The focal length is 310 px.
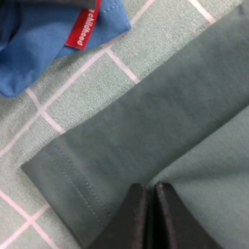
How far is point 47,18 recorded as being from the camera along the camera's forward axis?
0.154 meters

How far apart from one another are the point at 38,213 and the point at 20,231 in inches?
0.59

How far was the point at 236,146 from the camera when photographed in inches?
5.29

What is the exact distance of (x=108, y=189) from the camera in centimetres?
16.6

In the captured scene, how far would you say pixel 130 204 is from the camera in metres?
0.096

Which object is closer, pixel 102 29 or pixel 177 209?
pixel 177 209

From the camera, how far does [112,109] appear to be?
6.45 inches

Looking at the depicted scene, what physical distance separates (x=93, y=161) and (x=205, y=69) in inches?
2.94

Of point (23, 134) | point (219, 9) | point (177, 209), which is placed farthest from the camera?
point (23, 134)

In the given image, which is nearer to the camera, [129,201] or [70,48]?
[129,201]

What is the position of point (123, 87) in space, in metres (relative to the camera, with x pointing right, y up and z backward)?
(0.000, 0.019, -0.166)

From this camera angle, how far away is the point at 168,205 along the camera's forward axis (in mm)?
95

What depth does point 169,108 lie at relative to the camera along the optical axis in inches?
6.18

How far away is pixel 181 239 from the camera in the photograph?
3.02 inches

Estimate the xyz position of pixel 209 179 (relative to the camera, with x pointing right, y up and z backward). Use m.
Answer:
(0.038, -0.025, -0.137)

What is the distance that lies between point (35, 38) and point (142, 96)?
0.059 m

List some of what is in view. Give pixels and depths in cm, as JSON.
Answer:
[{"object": "red label", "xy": [82, 23], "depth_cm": 15.8}]
